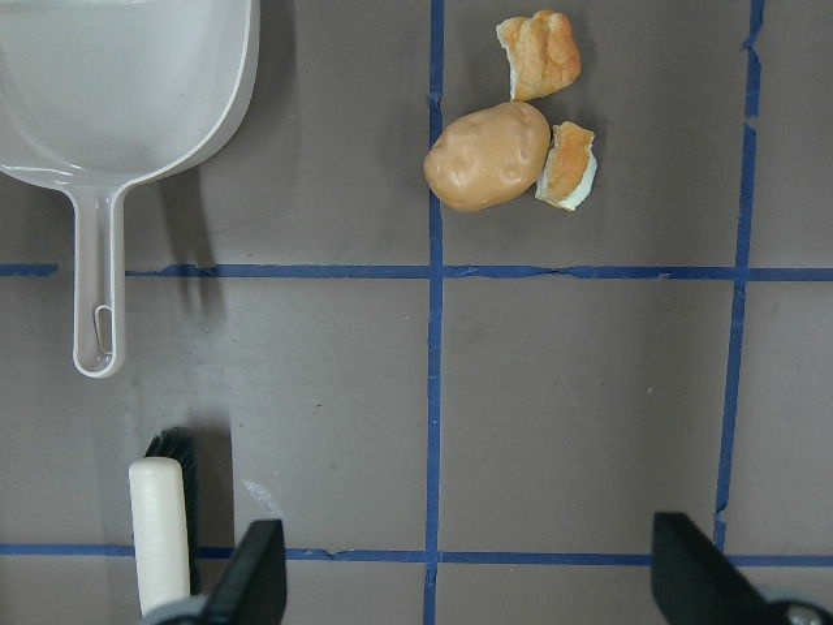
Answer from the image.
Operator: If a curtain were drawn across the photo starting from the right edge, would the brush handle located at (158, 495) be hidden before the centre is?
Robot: no
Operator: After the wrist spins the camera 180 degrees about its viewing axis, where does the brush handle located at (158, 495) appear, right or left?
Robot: right
